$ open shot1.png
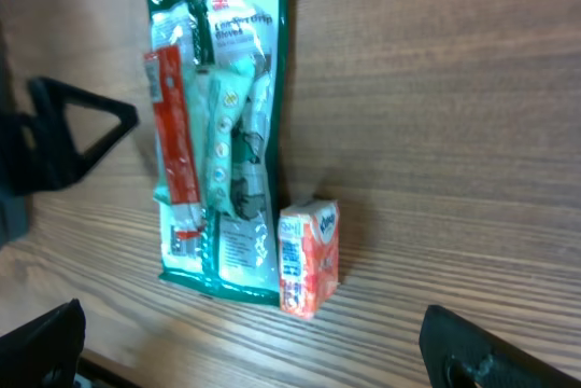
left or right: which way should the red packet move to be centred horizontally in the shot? right
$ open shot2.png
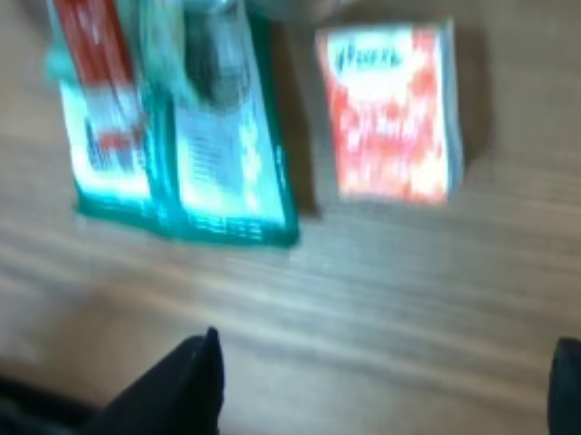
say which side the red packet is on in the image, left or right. right
